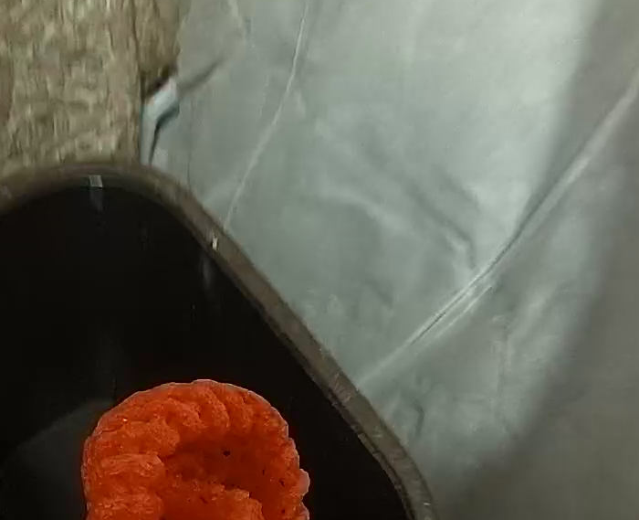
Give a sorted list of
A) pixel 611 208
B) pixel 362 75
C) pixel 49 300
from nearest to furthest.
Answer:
1. pixel 611 208
2. pixel 362 75
3. pixel 49 300

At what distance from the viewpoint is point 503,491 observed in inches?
12.40

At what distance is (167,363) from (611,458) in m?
0.29

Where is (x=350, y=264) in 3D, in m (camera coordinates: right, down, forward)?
(0.020, 0.003, 0.365)

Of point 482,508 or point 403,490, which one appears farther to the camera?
point 482,508

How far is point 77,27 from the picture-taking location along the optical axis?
0.53 m

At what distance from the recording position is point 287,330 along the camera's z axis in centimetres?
26.3

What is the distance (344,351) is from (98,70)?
427 millimetres

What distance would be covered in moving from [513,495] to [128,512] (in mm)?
285

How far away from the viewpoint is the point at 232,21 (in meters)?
0.37

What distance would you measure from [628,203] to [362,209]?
0.16m

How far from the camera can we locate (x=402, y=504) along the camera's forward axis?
23.3cm

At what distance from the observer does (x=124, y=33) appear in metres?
0.57

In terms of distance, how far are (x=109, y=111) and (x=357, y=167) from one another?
418 millimetres

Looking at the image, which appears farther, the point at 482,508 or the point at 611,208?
the point at 482,508

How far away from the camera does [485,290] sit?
0.30 metres

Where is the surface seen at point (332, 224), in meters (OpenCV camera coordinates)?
(0.009, -0.023, 0.356)

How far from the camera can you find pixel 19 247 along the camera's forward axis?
28.3 cm

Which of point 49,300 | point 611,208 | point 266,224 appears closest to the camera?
point 611,208

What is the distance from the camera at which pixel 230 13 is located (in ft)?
1.21

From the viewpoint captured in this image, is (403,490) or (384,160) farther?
(384,160)

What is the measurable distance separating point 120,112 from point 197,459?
0.61 metres

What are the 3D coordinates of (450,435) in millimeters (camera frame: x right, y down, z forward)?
(87, 106, 341)
